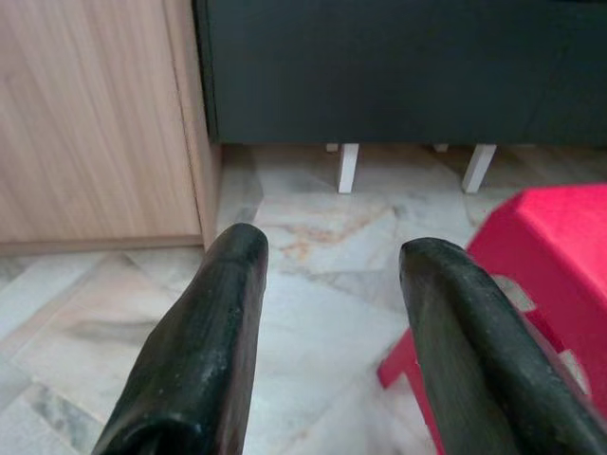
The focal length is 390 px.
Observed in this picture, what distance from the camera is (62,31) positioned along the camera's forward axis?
54.7 cm

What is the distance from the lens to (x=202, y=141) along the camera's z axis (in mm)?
784

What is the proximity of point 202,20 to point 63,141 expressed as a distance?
13.02 inches

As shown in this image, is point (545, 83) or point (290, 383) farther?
point (545, 83)

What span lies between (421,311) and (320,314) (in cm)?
75.6

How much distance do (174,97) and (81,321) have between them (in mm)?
490

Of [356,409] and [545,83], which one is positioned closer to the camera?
[356,409]

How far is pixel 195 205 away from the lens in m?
0.795

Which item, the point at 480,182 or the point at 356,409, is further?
the point at 480,182

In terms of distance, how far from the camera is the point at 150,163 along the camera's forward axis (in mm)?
713

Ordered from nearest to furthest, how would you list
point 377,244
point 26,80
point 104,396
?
point 26,80, point 104,396, point 377,244

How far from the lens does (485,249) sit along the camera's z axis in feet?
1.444

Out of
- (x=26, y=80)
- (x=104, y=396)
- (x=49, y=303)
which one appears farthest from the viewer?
(x=49, y=303)

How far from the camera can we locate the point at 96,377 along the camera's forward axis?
0.694 metres

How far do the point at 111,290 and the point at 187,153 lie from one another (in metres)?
0.362

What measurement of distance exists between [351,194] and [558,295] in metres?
0.827

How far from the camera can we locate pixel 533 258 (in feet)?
1.224

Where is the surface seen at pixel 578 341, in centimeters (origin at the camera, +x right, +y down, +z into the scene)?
(23.1, 9.6, 32.5)

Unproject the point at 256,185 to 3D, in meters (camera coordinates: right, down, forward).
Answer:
(-0.147, -0.130, 1.155)

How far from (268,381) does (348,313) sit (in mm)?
225

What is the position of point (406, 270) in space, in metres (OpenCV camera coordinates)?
(0.026, 0.011, 0.102)

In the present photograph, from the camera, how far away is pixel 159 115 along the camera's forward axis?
64.9cm

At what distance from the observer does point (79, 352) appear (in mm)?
727
